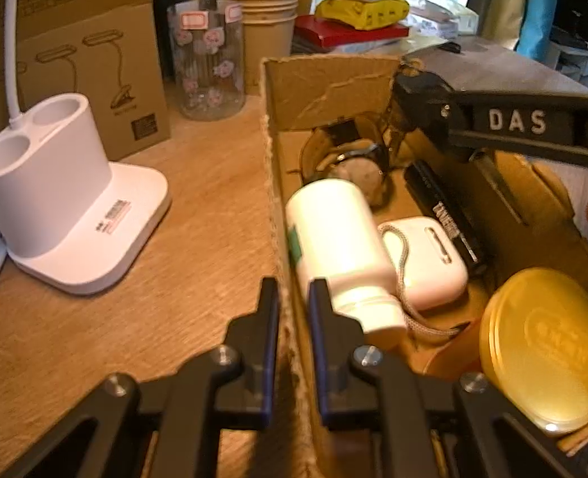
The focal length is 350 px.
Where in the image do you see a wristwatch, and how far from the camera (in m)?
(354, 161), 0.181 m

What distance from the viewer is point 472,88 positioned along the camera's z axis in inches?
14.44

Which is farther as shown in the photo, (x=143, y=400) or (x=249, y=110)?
(x=249, y=110)

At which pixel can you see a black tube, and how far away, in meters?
(450, 212), 0.185 meters

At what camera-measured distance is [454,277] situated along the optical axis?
152mm

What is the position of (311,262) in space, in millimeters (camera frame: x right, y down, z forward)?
(7, 9, 138)

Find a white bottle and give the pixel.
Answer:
[338,234]

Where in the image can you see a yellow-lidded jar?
[545, 346]

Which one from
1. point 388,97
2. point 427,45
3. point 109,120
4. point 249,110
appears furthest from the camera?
point 427,45

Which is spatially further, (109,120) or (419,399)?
(109,120)

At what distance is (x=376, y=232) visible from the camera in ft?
0.49

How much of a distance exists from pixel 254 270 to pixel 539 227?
14.7cm

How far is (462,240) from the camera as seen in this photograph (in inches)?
6.79

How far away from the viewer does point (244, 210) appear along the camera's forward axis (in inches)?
8.38

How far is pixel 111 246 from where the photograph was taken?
6.79 inches

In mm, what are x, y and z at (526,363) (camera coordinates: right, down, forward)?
(65, 37, 76)

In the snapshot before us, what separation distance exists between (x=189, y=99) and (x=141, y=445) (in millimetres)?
274

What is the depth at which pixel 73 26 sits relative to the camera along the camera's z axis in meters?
0.16

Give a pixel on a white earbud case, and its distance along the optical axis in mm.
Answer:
[427,262], 158 mm

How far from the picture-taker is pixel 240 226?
204 mm

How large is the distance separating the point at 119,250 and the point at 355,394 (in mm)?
149

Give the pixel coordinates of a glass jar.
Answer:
[208,66]

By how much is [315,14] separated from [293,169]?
13.34 inches
